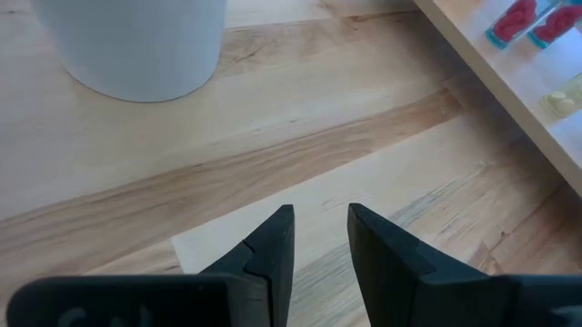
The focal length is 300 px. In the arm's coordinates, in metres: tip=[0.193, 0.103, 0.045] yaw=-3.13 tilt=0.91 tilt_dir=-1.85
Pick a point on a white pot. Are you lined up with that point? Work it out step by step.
White pot: pixel (138, 45)
Going straight down, the gripper lands at: (277, 249)
Error right in the picture ≈ -0.080 m
Error up in the picture ≈ 0.074 m
Picture right, in the arm's axes = (cos(yaw), sin(yaw)) = (cos(-3.13), sin(-3.13)) = (-1.000, -0.012)
Picture up, in the arm's axes = (-sin(yaw), cos(yaw)) = (0.012, -1.000)
Move = error right × picture right + error up × picture up = -0.080 × (-1.000, -0.012) + 0.074 × (0.012, -1.000) = (0.081, -0.073) m
Goal = tip + move = (0.193, 0.103) + (0.081, -0.073) = (0.274, 0.030) m
Distance to move = √(0.081² + (-0.073)²) = 0.109 m
Lined up (within 0.02 m)? 0.109 ≥ 0.02, so no
